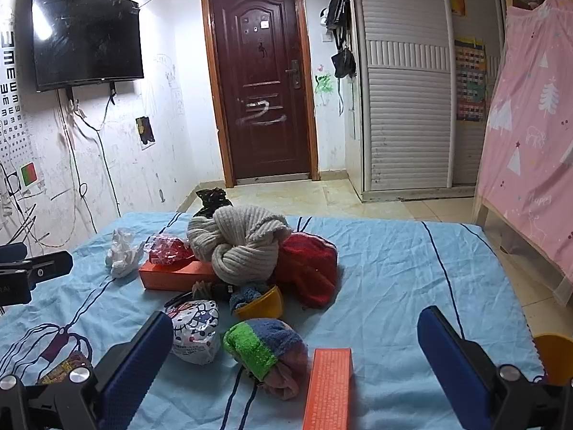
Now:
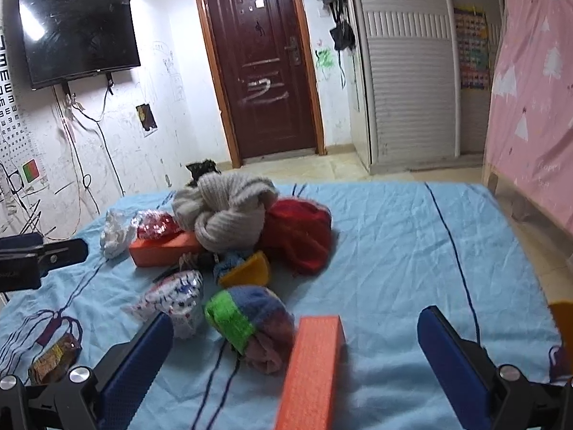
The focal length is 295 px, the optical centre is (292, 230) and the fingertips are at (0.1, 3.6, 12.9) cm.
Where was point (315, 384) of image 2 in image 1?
[333, 408]
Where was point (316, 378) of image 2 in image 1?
[334, 403]
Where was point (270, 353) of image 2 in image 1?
[288, 381]
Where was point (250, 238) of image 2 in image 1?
[265, 273]
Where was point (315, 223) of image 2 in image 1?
[323, 260]
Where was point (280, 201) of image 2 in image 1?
[291, 237]
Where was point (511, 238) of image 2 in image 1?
[502, 278]
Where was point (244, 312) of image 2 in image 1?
[266, 344]
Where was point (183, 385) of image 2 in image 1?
[202, 408]
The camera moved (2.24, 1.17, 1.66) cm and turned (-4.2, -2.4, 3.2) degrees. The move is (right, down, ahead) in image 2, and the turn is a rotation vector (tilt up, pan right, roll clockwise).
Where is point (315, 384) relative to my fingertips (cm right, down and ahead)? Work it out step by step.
Match in image 1: (333, 408)
Lens distortion: too large to triangulate
Estimated depth ~ 12.6 cm
Right of the camera ~ 1.1 cm
Down from the camera ~ 7.3 cm
From the fingertips = (right, down, depth) - fingertips = (1.1, 7.3, 12.6) - (0.1, 3.6, 12.9) = (1.0, 3.7, -0.3) cm
Between the fingers? no
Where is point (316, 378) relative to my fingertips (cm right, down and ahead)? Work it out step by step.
Match in image 1: (334, 403)
Lens distortion: too large to triangulate
Estimated depth ~ 12.9 cm
Right of the camera ~ 1.2 cm
Down from the camera ~ 7.1 cm
From the fingertips = (right, down, depth) - fingertips = (1.2, 7.1, 12.9) - (0.1, 3.6, 12.9) = (1.1, 3.5, 0.0) cm
Between the fingers? no
